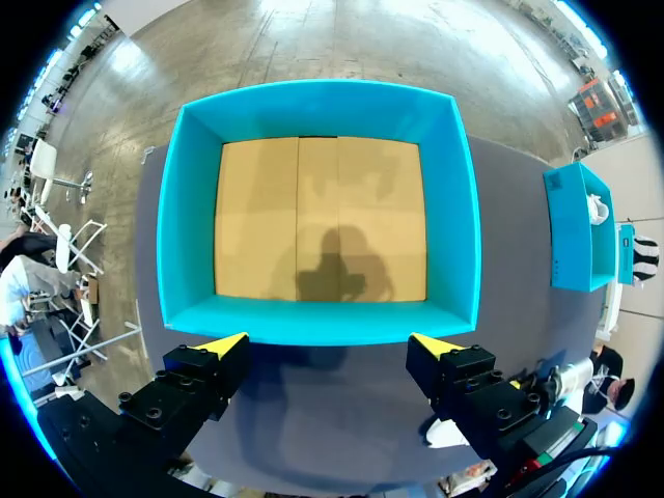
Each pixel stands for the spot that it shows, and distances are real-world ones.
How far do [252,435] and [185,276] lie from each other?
0.39 m

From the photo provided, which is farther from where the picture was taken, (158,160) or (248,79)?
(248,79)

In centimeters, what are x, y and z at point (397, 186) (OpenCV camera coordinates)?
(11.1, -11.1, 33.6)

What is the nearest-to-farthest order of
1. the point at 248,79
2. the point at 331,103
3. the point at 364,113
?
the point at 331,103, the point at 364,113, the point at 248,79

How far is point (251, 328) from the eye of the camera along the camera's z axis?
0.22 m

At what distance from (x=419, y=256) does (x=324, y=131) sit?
25.9cm

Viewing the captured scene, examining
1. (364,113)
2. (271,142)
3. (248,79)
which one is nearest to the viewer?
(364,113)

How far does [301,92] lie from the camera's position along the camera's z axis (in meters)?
0.22

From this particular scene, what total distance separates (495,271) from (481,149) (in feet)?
0.83

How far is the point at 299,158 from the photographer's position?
336mm

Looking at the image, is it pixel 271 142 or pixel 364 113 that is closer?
pixel 364 113

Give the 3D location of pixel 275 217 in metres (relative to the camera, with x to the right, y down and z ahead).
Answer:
(-0.087, -0.058, 0.336)

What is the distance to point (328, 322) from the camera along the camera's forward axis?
0.25 metres

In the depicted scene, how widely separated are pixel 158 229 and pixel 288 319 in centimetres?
19.7

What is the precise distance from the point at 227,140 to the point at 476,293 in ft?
1.45

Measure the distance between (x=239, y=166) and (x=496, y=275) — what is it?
52.5 cm

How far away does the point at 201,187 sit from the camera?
288mm

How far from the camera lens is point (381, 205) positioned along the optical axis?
1.104 feet

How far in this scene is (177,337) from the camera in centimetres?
34.0

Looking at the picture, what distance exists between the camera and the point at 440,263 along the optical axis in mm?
291

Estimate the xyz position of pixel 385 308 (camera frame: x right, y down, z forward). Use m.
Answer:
(0.079, 0.078, 0.303)

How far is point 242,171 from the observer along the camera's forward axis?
33.4 centimetres

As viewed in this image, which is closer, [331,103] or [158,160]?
[331,103]
